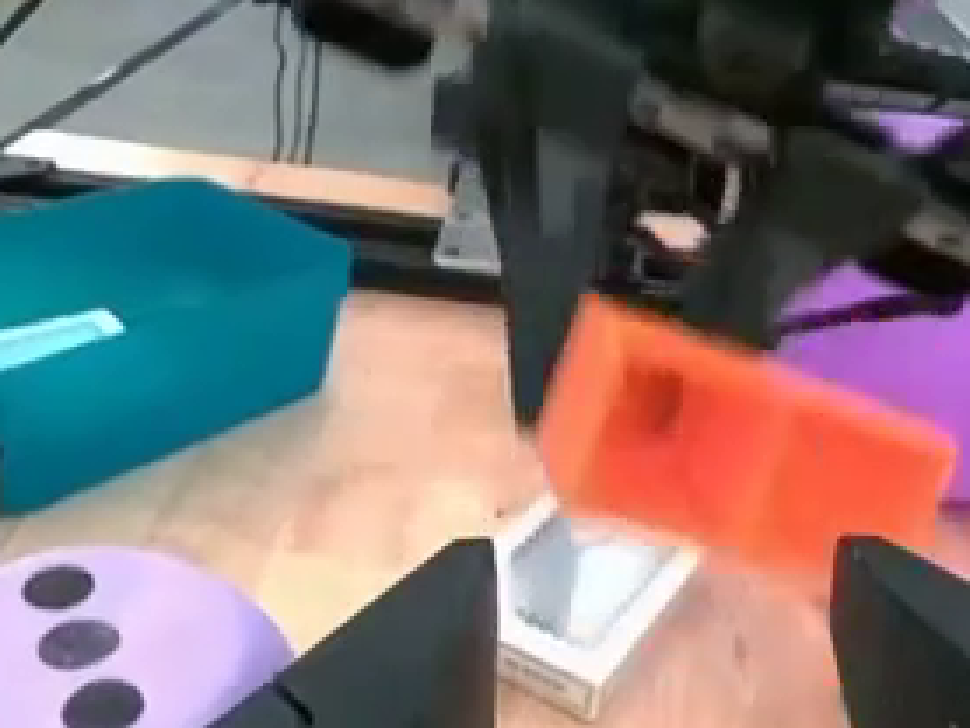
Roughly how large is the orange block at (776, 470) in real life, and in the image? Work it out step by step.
Real size: about 7.0 cm
Edge pixels: (551, 392), (931, 525)
Size in pixels = sqrt((931 - 551)^2 + (525 - 392)^2) = 403 px
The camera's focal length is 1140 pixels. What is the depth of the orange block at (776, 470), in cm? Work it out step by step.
Distance from the camera = focal length * real size / size in pixels = 1140 * 7.0 / 403 = 19.8 cm
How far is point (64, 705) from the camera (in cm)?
24.4
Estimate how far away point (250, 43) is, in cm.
402.5
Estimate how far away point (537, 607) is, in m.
0.387
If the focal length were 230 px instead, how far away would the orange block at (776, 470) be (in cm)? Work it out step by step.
Distance from the camera = focal length * real size / size in pixels = 230 * 7.0 / 403 = 4.0 cm
